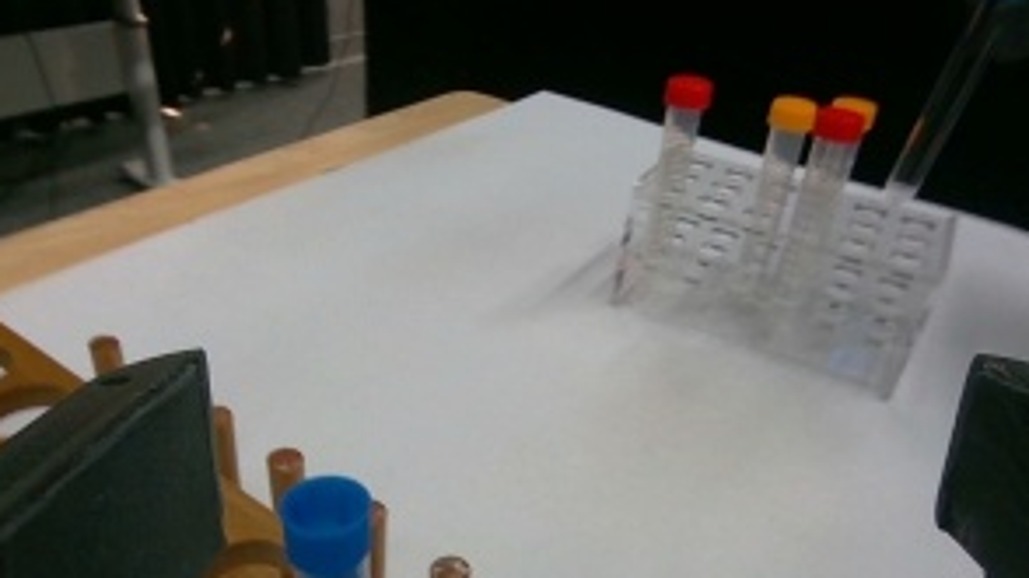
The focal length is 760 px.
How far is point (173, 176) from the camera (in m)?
1.939
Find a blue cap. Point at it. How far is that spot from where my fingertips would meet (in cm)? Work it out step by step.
Where the fingertips would meet: pixel (572, 405), depth ≈ 11.4 cm
Blue cap: pixel (323, 502), depth ≈ 14.1 cm
Forward = object depth - fingertip depth = 14.1 - 11.4 = 2.7 cm
Right of the fingertips ≈ -4.4 cm
Down from the fingertips ≈ 2.0 cm
Distance = √(forward² + right² + down²) = √(2.7² + (-4.4)² + 2.0²) = 5.5 cm
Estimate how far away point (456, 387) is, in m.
0.366
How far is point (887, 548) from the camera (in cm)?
30.4
